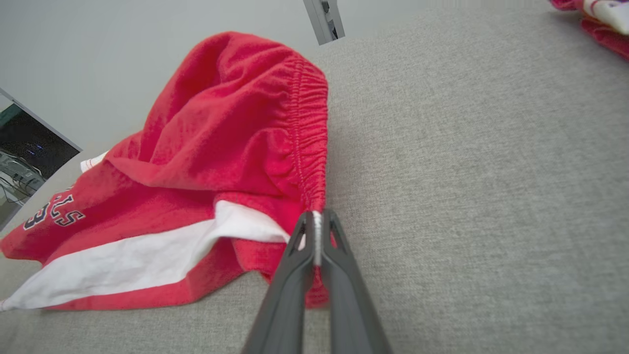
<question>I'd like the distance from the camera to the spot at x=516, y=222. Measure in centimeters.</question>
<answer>Somewhere near 10.0 centimeters.</answer>
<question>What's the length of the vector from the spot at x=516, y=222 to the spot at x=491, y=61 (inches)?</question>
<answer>Around 5.1 inches, point to point.</answer>
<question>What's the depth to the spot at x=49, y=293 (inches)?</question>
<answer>I'd say 6.4 inches.</answer>
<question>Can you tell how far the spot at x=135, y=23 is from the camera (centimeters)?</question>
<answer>56.0 centimeters from the camera.</answer>
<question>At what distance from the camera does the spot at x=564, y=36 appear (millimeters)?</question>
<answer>Roughly 157 millimeters.</answer>
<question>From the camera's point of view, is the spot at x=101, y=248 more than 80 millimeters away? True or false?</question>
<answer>true</answer>
